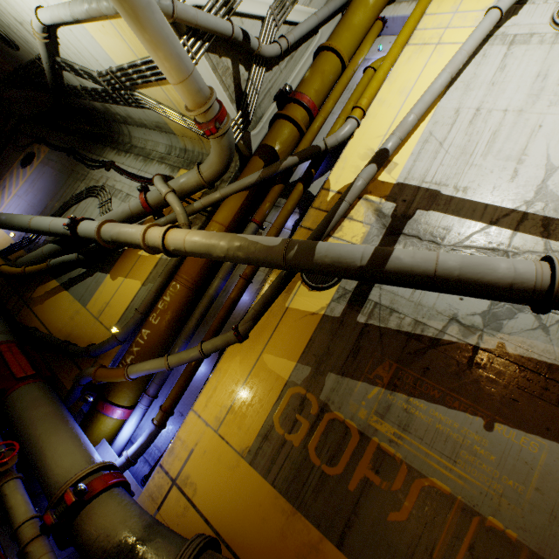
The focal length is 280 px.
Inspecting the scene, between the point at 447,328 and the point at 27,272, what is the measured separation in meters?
9.60

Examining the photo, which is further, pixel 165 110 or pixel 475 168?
pixel 165 110

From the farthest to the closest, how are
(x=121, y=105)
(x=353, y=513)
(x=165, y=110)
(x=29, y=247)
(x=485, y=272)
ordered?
(x=29, y=247)
(x=121, y=105)
(x=165, y=110)
(x=353, y=513)
(x=485, y=272)

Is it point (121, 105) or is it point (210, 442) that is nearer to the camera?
point (210, 442)

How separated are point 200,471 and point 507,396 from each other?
4669 millimetres

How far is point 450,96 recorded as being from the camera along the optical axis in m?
5.46

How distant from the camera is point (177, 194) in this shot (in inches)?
258

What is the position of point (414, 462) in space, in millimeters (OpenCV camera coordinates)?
(1773, 2404, 3672)

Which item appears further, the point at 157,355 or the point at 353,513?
the point at 157,355

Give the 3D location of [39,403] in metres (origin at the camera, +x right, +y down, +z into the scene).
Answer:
(-4.30, 2.22, 5.01)

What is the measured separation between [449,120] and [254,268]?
4673mm

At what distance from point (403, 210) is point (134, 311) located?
6.10 meters

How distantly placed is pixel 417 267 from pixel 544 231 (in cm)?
239

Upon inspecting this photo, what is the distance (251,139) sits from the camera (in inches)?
264

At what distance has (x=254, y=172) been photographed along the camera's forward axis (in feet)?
20.9

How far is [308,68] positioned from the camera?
7.35 m

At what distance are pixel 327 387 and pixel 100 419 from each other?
14.9 feet

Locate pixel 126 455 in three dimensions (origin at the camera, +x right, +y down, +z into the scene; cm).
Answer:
(-279, 321, 509)

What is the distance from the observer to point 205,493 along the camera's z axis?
4.48 metres

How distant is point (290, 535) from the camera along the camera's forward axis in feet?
12.7

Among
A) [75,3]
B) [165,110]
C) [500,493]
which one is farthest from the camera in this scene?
[165,110]

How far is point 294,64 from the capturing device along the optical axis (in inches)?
277

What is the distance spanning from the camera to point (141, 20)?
12.4ft
